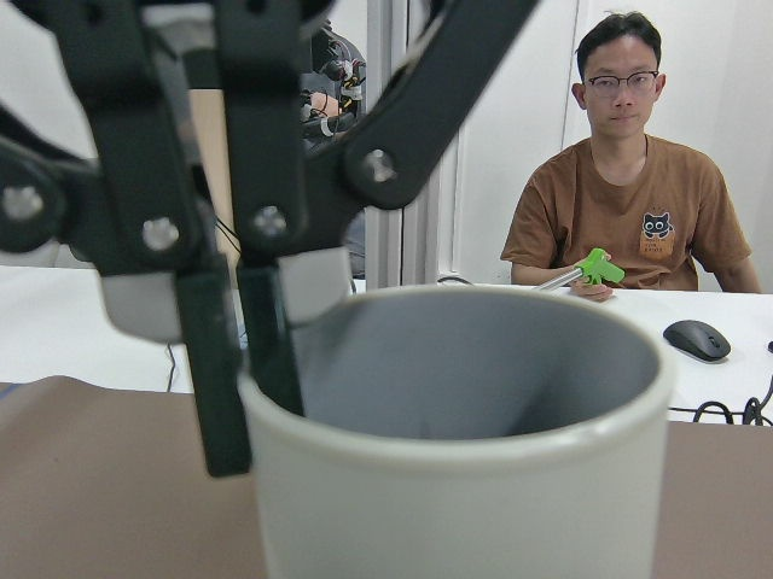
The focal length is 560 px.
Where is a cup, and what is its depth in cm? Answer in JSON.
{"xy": [384, 477], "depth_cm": 7.7}
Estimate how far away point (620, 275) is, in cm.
112.1
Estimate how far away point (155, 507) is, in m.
0.410
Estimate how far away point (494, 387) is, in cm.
14.7
